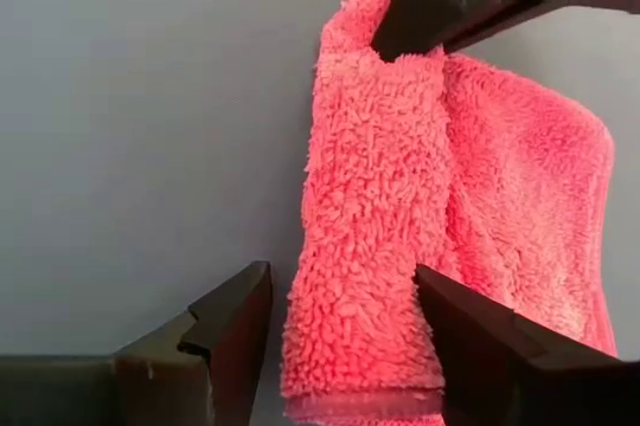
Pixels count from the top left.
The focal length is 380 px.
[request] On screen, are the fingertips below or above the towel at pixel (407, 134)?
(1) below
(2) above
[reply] 1
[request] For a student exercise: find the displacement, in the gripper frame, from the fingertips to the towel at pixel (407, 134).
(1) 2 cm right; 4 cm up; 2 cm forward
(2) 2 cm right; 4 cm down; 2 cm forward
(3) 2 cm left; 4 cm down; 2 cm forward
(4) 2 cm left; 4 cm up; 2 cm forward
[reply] 1
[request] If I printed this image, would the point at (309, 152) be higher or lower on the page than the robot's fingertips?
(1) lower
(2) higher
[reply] 2
